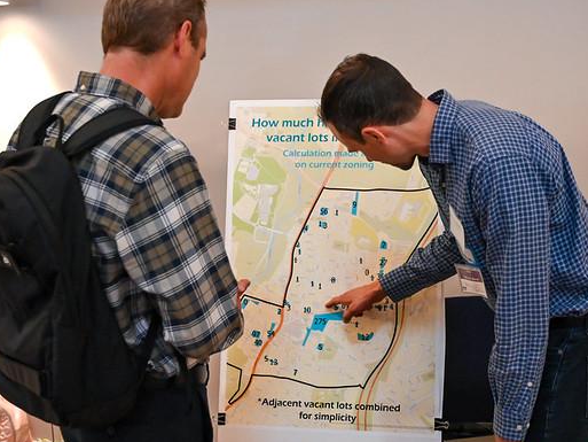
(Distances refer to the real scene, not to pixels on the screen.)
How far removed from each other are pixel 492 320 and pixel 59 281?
5.06ft

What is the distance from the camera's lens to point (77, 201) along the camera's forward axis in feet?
4.40

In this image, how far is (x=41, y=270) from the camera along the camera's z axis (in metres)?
1.33

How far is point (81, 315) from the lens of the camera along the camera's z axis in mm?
1361

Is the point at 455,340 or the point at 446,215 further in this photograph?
the point at 455,340

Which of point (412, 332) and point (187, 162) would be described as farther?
point (412, 332)

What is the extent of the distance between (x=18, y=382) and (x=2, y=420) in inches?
83.4

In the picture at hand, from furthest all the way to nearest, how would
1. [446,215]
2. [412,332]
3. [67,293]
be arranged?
1. [412,332]
2. [446,215]
3. [67,293]

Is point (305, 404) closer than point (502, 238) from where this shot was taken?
No

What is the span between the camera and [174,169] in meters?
1.39

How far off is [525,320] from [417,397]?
969mm

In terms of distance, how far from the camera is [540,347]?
4.68ft

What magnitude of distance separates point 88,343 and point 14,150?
0.36m

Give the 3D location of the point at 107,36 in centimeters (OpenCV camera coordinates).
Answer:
(-35, -35, 155)

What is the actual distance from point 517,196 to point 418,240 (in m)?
1.04

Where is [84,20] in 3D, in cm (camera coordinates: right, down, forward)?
(-83, -80, 330)

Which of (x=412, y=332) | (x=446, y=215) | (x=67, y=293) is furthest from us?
(x=412, y=332)

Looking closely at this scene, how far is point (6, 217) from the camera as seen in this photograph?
1.32 m

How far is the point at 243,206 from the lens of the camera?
2552mm

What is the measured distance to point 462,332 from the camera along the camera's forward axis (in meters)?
2.50

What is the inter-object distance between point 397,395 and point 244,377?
1.52 feet

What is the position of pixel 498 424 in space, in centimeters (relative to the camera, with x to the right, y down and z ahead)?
(38, 38, 149)

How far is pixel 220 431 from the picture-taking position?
8.08 feet
